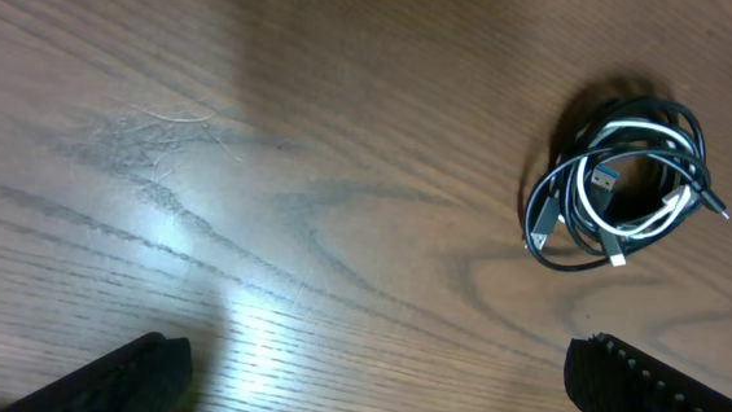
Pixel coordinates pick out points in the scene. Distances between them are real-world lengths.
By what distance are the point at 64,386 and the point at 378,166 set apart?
191mm

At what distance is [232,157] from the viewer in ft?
0.739

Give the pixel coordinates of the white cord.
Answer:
(660,128)

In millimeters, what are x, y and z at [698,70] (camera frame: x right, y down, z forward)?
(224, -91, 274)

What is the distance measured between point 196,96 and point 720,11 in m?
0.329

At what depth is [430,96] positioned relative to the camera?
0.239 metres

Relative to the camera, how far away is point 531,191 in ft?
0.821

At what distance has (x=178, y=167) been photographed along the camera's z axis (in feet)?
0.724

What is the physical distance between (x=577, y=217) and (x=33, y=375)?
0.325 meters

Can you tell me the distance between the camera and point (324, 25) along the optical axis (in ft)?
0.712

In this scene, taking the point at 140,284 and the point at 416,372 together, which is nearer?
the point at 140,284

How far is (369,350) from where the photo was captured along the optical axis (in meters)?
0.277

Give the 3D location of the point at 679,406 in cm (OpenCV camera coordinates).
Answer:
(5.1, 3.2, 6.5)

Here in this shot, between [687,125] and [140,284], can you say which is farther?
[687,125]

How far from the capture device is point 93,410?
0.238 feet

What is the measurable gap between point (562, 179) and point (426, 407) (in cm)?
18.6

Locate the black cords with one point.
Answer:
[691,131]

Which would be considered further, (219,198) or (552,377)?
(552,377)

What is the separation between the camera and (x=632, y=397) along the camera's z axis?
77 mm
